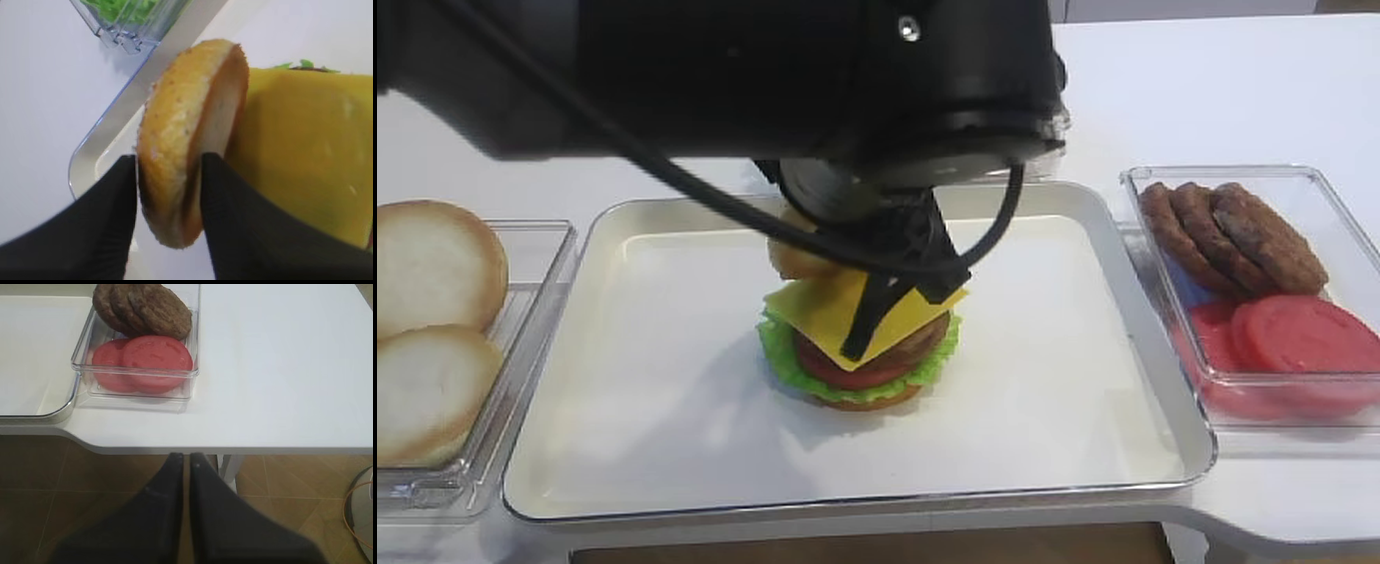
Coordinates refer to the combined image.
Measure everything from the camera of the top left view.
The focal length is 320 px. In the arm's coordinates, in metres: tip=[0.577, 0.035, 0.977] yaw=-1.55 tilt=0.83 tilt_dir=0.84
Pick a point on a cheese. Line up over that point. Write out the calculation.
Cheese: at (301, 150)
Going straight down, the gripper lands at: (167, 189)
Error right in the image ≈ 0.031 m
Error up in the image ≈ 0.015 m
Image right, in the arm's axes = (cos(yaw), sin(yaw)) = (cos(-1.55), sin(-1.55)) = (0.021, -1.000)
Image up, in the arm's axes = (-sin(yaw), cos(yaw)) = (1.000, 0.021)
Move = error right × image right + error up × image up = 0.031 × (0.021, -1.000) + 0.015 × (1.000, 0.021) = (0.016, -0.031) m
Target = tip + move = (0.577, 0.035) + (0.016, -0.031) = (0.593, 0.004) m
Distance to move = √(0.016² + (-0.031)²) = 0.035 m
Lined up before moving (within 0.02 m)? 0.035 ≥ 0.02, so no
